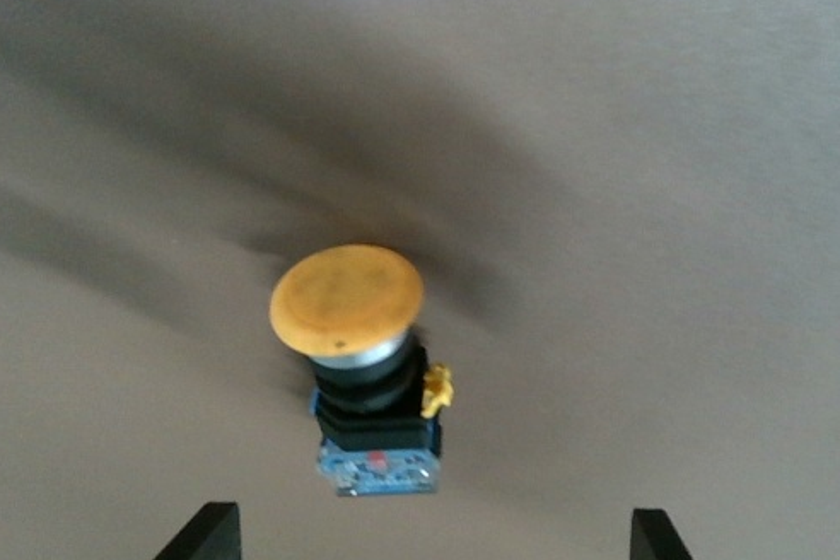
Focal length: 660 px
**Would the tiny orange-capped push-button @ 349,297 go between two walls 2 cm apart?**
no

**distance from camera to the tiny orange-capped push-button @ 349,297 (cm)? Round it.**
17 cm, roughly.

